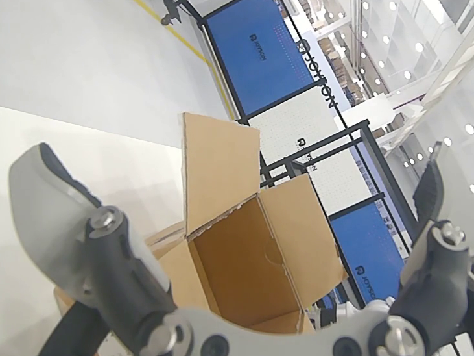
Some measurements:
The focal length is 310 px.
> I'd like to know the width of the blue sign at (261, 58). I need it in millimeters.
865 mm.
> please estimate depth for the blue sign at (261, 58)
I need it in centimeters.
362.7 cm.
